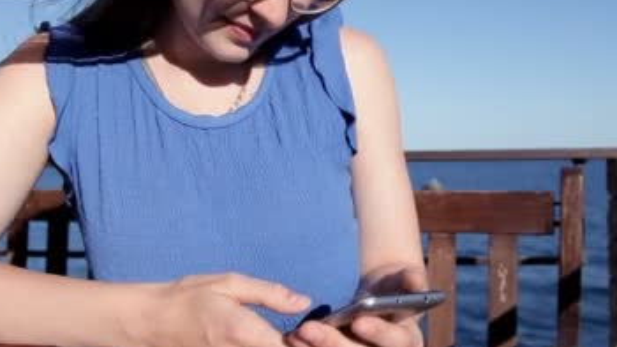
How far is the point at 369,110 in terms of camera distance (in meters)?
1.64

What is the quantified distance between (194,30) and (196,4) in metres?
0.06

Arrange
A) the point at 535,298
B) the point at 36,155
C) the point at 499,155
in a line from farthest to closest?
the point at 535,298 > the point at 499,155 > the point at 36,155

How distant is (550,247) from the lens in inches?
1173

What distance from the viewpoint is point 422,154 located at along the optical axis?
3.33 m

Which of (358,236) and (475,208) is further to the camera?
(475,208)

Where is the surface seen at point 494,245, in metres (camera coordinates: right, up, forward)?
(0.58, -0.23, 2.22)

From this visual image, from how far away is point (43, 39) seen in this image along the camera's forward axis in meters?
1.50

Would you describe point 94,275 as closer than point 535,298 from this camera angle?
Yes

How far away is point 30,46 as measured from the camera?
1469 mm

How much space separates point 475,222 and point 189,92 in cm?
108

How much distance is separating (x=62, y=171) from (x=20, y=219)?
124cm

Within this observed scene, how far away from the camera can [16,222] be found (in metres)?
2.61

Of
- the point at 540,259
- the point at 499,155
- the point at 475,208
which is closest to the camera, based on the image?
the point at 475,208

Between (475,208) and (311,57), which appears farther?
(475,208)

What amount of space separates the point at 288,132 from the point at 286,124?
2cm

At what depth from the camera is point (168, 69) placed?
1.59 meters

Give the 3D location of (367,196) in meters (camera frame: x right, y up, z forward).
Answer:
(0.13, -0.05, 1.59)

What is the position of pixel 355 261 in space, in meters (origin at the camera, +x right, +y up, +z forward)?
(0.10, -0.19, 1.53)

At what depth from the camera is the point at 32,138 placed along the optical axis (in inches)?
54.4

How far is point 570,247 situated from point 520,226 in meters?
0.29

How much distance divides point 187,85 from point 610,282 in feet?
9.44

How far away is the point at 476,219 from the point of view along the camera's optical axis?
2.22 meters
